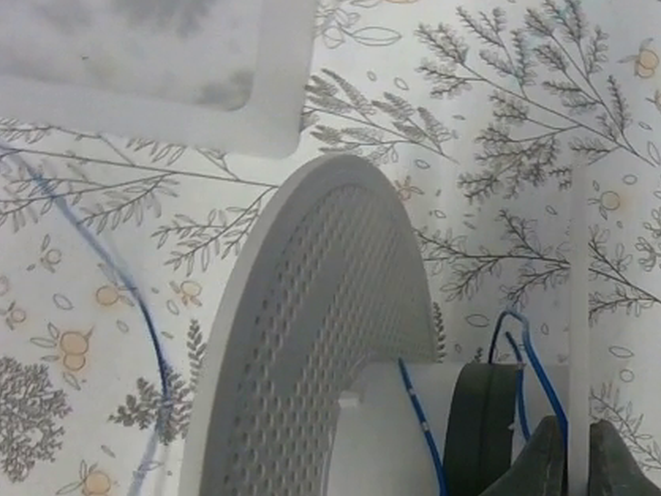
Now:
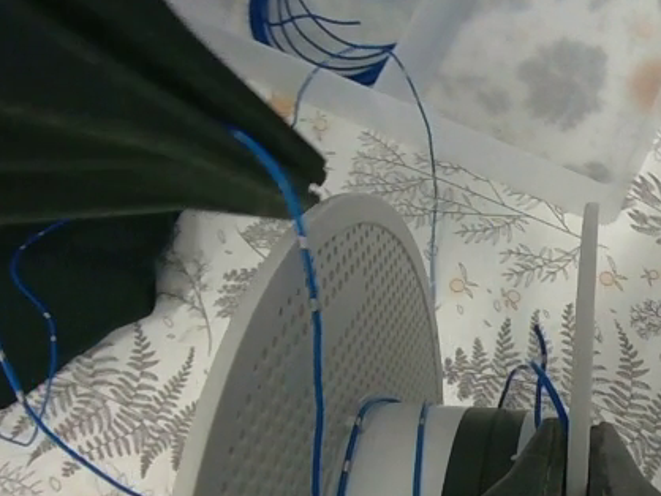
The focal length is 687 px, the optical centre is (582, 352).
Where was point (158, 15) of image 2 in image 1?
moved
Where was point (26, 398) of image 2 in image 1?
out of view
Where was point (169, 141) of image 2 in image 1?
moved
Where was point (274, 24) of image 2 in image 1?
out of view
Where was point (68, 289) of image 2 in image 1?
out of view
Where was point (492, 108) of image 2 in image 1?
[66, 24]
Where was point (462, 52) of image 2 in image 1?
out of view
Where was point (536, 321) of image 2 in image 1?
hidden
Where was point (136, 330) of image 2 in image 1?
out of view
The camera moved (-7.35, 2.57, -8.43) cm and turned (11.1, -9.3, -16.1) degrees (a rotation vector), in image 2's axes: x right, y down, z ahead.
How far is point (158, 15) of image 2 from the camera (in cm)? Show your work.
In image 1: it moved, so can't triangulate
Depth ~ 11.9 cm
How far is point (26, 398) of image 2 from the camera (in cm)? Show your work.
In image 1: out of view, so can't triangulate
Depth ~ 39.4 cm
